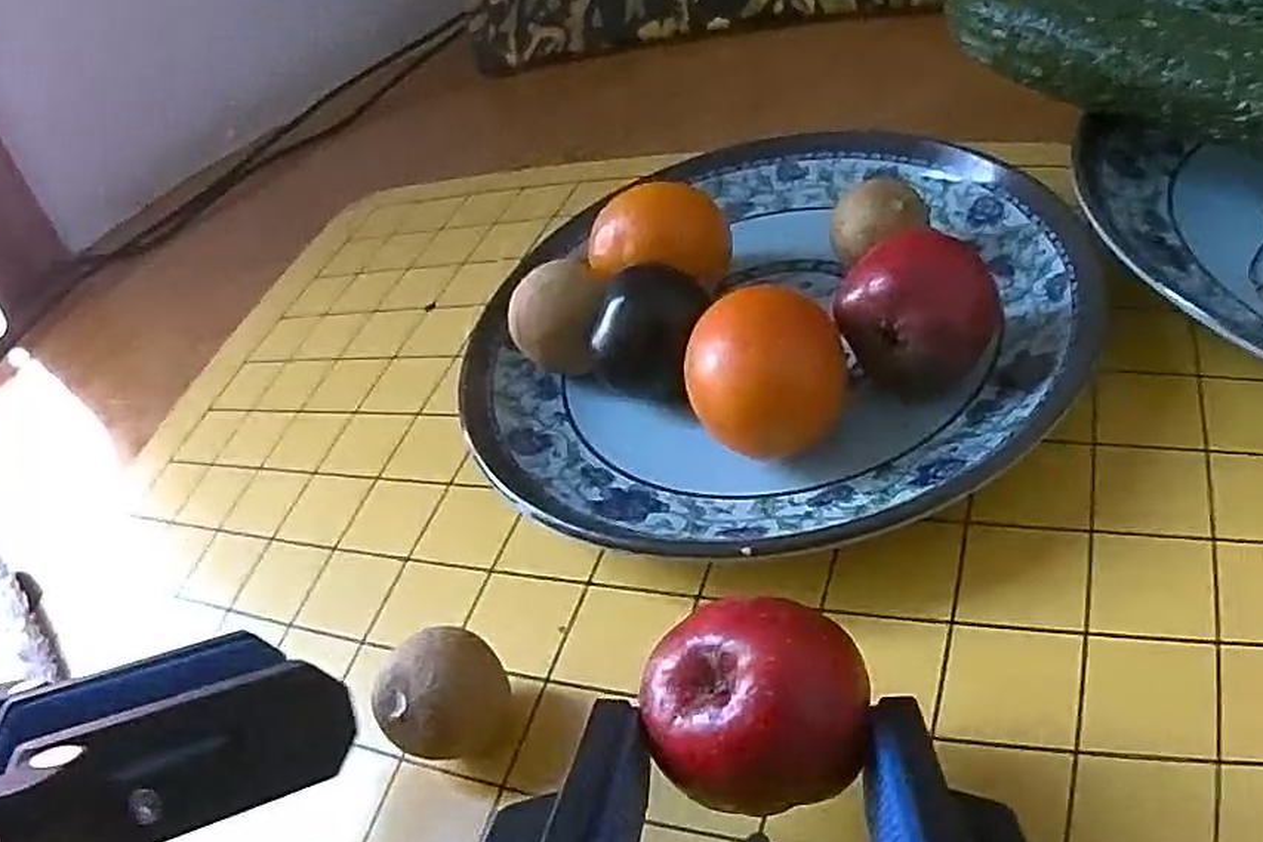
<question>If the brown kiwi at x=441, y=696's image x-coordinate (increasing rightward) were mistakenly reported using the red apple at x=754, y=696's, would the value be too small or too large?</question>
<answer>Too large.</answer>
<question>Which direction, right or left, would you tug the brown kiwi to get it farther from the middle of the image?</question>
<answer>Left.</answer>
